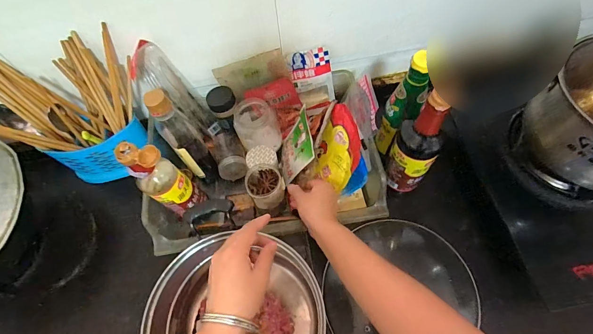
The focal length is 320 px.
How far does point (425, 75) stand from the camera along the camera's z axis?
475 mm

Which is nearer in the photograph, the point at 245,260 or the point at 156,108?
the point at 245,260

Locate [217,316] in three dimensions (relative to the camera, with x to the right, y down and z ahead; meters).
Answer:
(-0.078, 0.148, 0.318)

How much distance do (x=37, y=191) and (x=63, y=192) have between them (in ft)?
0.149

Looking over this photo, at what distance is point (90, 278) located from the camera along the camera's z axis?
63.6 centimetres

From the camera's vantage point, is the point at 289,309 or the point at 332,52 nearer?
the point at 289,309

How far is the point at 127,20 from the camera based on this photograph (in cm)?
57.5

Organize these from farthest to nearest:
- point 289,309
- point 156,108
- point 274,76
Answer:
1. point 274,76
2. point 289,309
3. point 156,108

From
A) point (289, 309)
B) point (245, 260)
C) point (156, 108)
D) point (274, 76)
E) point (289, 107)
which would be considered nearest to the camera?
point (245, 260)

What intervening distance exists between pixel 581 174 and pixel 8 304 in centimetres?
96.0

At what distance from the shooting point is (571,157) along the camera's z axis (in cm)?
44.7

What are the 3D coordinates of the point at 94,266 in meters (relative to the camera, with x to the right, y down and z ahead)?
(-0.404, 0.200, 0.648)

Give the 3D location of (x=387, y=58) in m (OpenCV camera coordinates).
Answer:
(0.193, -0.230, 0.684)

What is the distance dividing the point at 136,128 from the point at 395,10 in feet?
1.790

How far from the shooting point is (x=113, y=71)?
0.548m

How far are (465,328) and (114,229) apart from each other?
72.1 cm

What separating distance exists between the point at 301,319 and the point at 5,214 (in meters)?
0.505

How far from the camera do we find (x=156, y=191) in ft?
1.709

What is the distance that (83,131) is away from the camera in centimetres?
61.5

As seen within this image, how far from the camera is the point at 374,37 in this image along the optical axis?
0.645 meters

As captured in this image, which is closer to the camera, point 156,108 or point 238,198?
point 156,108

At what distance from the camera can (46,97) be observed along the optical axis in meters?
0.575

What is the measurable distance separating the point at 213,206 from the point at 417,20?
0.516 m
